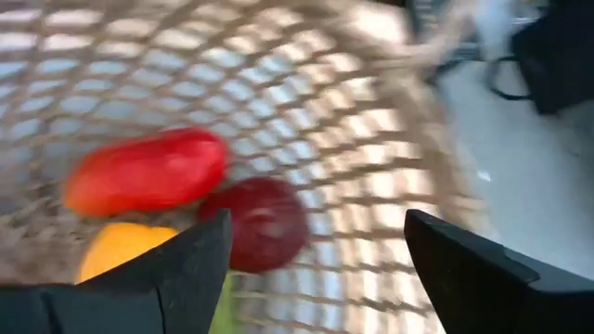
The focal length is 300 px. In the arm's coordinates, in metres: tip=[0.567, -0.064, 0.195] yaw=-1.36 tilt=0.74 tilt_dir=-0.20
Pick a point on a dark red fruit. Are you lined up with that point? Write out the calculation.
Dark red fruit: at (264, 223)
Going straight down, the gripper lands at: (251, 241)
Offset right in the image ~ 0.008 m
Offset up in the image ~ 0.014 m
Image right, in the arm's axes = (cos(yaw), sin(yaw)) = (cos(-1.36), sin(-1.36)) = (0.209, -0.978)
Image up, in the arm's axes = (-sin(yaw), cos(yaw)) = (0.978, 0.209)
Move = offset right * image right + offset up * image up = 0.008 * (0.209, -0.978) + 0.014 * (0.978, 0.209) = (0.015, -0.005) m
Goal = tip + move = (0.567, -0.064) + (0.015, -0.005) = (0.582, -0.069) m
Distance to move = sqrt(0.015**2 + (-0.005)**2) = 0.016 m
Lined up (within 0.02 m)? 0.016 < 0.02, so yes
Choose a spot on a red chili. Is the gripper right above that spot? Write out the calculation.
Red chili: at (148, 172)
Going straight down, the gripper lands at: (251, 241)
Offset right in the image ~ -0.075 m
Offset up in the image ~ 0.045 m
Image right, in the arm's axes = (cos(yaw), sin(yaw)) = (cos(-1.36), sin(-1.36)) = (0.209, -0.978)
Image up, in the arm's axes = (-sin(yaw), cos(yaw)) = (0.978, 0.209)
Move = offset right * image right + offset up * image up = -0.075 * (0.209, -0.978) + 0.045 * (0.978, 0.209) = (0.028, 0.083) m
Goal = tip + move = (0.567, -0.064) + (0.028, 0.083) = (0.595, 0.019) m
Distance to move = sqrt(0.028**2 + 0.083**2) = 0.088 m
Lined up (within 0.02 m)? 0.088 >= 0.02, so no
